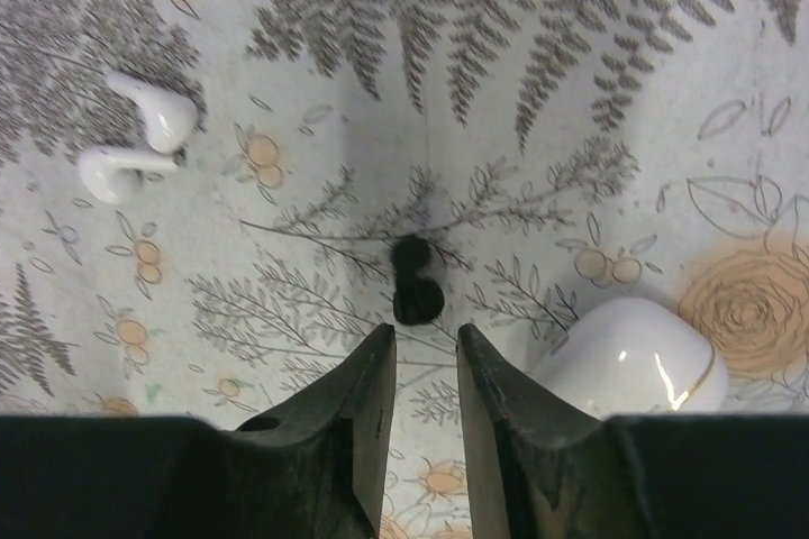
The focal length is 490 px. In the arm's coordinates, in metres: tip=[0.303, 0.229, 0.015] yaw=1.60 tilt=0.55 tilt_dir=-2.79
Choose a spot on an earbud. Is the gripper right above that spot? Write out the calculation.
Earbud: pixel (110, 165)
Where the gripper would land: (432, 319)
Offset right in the picture ~ -0.098 m
Offset up in the picture ~ 0.050 m
Picture right, in the arm's axes = (cos(yaw), sin(yaw)) = (cos(1.60), sin(1.60)) = (-0.029, 1.000)
Picture up, in the arm's axes = (-sin(yaw), cos(yaw)) = (-1.000, -0.029)
Move = offset right * picture right + offset up * picture up = -0.098 * (-0.029, 1.000) + 0.050 * (-1.000, -0.029) = (-0.047, -0.099) m
New position = tip + move = (0.303, 0.229) + (-0.047, -0.099) = (0.256, 0.130) m
Distance to move = sqrt((-0.047)**2 + (-0.099)**2) = 0.110 m
Lined up (within 0.02 m)? 0.110 >= 0.02, so no
